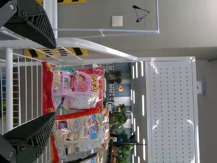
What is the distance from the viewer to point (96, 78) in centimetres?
49.6

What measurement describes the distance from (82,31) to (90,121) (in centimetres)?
133.3

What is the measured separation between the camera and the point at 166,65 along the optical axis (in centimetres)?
50.9

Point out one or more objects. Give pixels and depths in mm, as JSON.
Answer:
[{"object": "pink-red bag", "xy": [76, 88], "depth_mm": 433}]

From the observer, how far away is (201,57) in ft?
6.56

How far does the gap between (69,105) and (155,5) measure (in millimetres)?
1586

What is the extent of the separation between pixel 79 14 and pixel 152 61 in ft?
4.61

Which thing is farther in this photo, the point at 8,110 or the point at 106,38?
the point at 106,38

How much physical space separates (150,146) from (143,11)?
1.49 metres

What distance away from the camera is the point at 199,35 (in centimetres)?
147.1

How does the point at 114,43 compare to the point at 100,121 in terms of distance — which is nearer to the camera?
the point at 100,121

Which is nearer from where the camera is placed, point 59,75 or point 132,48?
point 59,75

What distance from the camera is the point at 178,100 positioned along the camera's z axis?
1.655 feet

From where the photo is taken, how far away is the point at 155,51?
1598 millimetres

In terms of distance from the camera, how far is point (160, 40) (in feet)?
4.92

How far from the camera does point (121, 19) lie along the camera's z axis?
1544 mm

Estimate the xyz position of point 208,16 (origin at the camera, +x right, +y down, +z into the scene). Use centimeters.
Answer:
(111.7, -70.5, 146.8)

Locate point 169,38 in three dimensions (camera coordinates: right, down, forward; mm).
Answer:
(693, -469, 1492)
